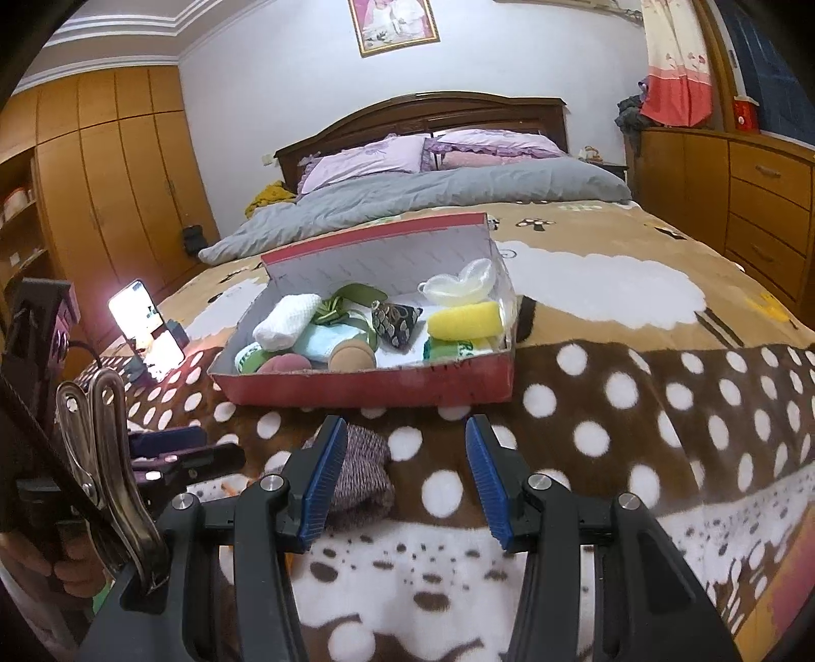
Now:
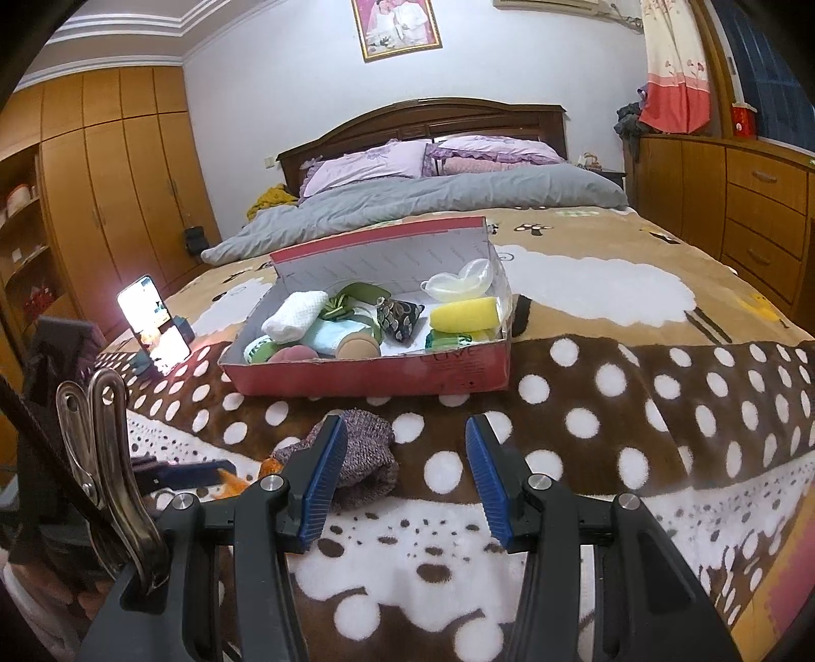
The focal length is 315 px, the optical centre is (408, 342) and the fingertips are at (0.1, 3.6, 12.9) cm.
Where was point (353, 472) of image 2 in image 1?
[346, 498]
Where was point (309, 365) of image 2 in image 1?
[299, 377]
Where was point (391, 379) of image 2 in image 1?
[387, 390]
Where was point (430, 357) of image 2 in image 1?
[427, 369]
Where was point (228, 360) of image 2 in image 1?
[218, 370]
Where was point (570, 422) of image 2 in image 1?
[578, 438]
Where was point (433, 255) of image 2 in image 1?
[431, 255]
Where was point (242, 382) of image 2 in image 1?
[233, 392]
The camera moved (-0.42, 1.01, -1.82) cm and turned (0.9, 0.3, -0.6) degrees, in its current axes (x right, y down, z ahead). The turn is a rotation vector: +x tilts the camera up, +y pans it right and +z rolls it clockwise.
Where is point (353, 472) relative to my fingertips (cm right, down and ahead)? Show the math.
Match in image 1: (346, 498)
Lens distortion: too large to triangulate
Depth by eye ≈ 16.9 cm
Right of the camera ≈ -3.2 cm
Down from the camera ≈ 7.5 cm
Offset = (right, down, depth) - fingertips = (-3.2, 7.5, 16.9) - (0.1, 3.6, 12.9) = (-3.3, 3.9, 4.0) cm
Would closing now pinch that exact spot? no
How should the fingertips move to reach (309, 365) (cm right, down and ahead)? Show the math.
Match in image 1: (299, 377)
Lens distortion: small
With the camera's turn undone = (299, 377) rotated by (-0.9, -0.3, 0.6) degrees = (297, 381)
Shift in y = 381 - 365 = 16 px
Pixels from centre = 381 - 342 = 39 px
Depth = (focal length * move down - pixels from centre * move ahead) / shift = (315 * 1.01 - 39 * (-1.82)) / 16 = (318.15 - (-70.98)) / 16 = 389.13 / 16 = 24.3 cm
Right of the camera ≈ -8.0 cm
Down from the camera ≈ 1.9 cm
Offset = (right, down, depth) - fingertips = (-8.0, 1.9, 24.3) - (0.1, 3.6, 12.9) = (-8.1, -1.7, 11.4) cm
Would closing now pinch that exact spot? no
